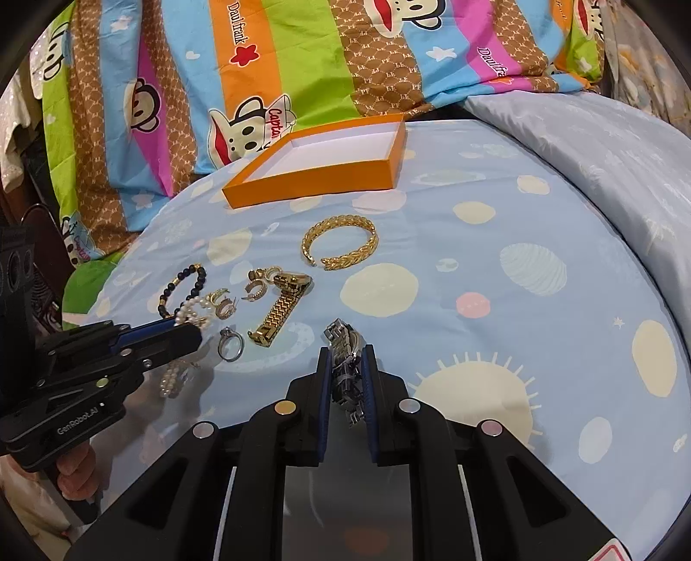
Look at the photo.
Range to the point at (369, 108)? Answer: In this image, the depth of the point at (369, 108) is roughly 43.5 cm.
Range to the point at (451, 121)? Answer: In this image, the depth of the point at (451, 121) is roughly 37.0 cm.
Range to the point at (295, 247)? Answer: In this image, the depth of the point at (295, 247) is roughly 21.8 cm.
